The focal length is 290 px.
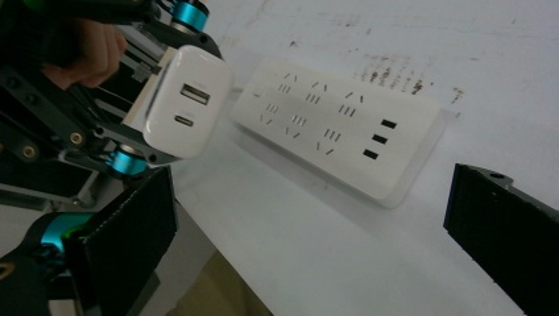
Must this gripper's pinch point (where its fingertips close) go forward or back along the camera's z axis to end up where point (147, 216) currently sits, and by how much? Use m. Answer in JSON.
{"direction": "back", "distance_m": 0.032}

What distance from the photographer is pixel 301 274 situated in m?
0.25

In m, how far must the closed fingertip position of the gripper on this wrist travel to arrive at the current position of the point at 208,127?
0.05

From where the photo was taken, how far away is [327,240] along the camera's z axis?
0.25 metres

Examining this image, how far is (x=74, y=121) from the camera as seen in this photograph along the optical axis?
13.0 centimetres

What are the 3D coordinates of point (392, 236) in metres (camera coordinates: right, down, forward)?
(0.087, 0.061, 0.219)

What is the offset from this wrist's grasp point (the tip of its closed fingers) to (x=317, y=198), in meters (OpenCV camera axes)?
(0.027, 0.032, 0.157)

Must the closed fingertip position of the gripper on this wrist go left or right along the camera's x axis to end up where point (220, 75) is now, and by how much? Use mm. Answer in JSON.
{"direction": "left", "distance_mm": 34}

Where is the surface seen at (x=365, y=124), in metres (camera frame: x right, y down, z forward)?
(0.071, -0.027, 0.236)

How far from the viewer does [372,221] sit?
0.23 metres

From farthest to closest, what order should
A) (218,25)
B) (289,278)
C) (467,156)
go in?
(218,25)
(289,278)
(467,156)

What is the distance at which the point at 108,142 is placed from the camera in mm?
135

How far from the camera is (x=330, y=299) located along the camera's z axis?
0.23 meters

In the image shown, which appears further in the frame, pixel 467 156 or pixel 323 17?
pixel 323 17

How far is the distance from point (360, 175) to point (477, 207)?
139mm

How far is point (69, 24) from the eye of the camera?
16.2 centimetres

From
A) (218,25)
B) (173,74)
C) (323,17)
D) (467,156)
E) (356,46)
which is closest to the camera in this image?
(173,74)

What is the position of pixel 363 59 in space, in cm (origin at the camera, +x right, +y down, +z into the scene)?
(8.7, -10.2, 29.7)

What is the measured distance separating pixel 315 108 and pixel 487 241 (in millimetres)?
206

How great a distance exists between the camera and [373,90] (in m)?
0.24

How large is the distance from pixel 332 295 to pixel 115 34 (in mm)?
246

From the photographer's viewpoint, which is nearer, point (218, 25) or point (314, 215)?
point (314, 215)

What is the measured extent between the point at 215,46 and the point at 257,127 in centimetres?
17.7

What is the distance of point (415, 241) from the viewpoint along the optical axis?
208 mm

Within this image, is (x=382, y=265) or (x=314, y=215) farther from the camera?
(x=314, y=215)

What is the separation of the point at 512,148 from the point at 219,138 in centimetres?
30.6

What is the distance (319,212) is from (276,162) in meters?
0.08
